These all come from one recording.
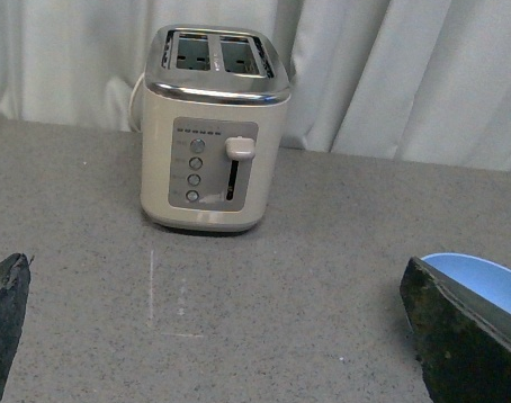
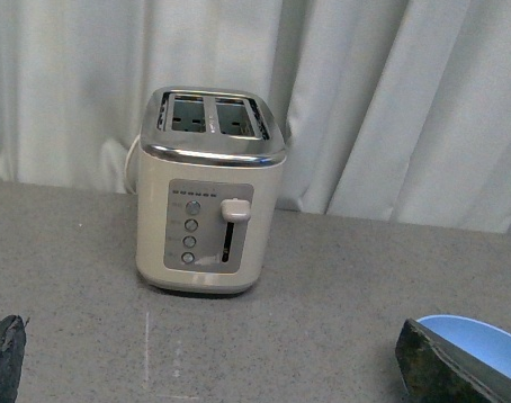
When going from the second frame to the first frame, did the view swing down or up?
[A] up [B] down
B
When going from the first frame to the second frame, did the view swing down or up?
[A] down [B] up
B
